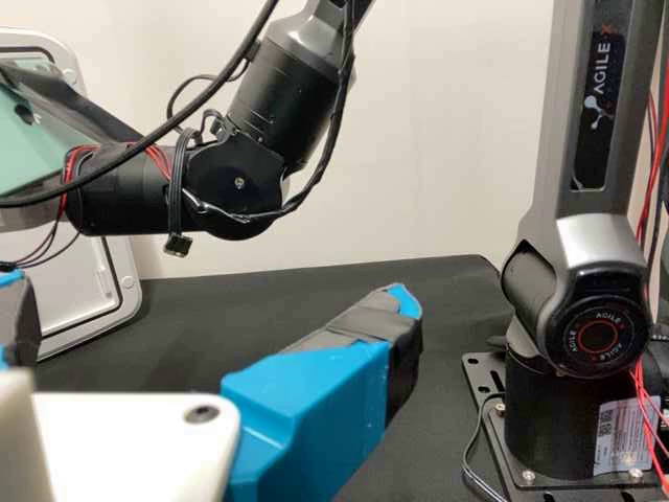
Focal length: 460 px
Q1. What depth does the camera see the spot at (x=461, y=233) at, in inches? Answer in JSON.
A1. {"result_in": 29.9}

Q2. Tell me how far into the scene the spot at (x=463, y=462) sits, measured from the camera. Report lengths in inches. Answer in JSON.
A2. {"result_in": 13.8}

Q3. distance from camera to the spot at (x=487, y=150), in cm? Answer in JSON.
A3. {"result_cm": 71.4}

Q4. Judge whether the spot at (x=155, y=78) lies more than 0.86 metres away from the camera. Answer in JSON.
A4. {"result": false}

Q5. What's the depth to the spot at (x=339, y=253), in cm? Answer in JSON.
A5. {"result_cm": 76.9}

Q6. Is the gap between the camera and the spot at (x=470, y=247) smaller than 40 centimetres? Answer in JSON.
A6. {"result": false}

